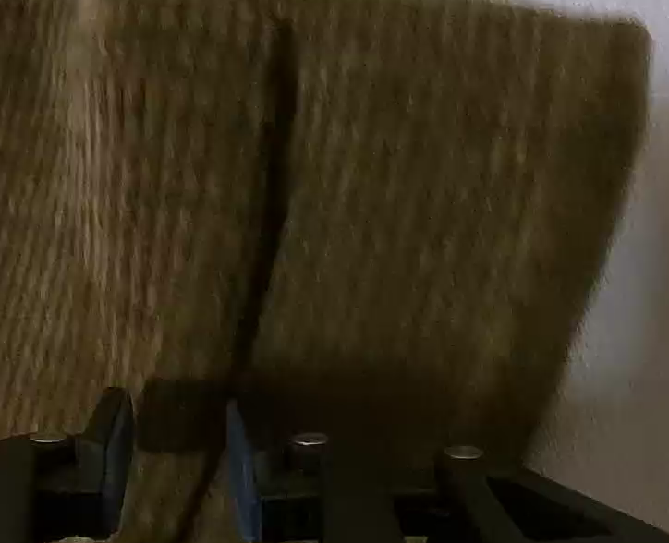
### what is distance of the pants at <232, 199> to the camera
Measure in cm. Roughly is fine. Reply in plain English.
The depth is 15 cm.

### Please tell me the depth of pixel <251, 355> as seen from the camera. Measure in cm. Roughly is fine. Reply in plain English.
The camera is 15 cm from pixel <251, 355>.

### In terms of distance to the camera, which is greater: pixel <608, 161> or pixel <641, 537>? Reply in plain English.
Pixel <608, 161> is deeper.

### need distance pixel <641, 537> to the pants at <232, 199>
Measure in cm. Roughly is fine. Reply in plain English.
approx 11 cm

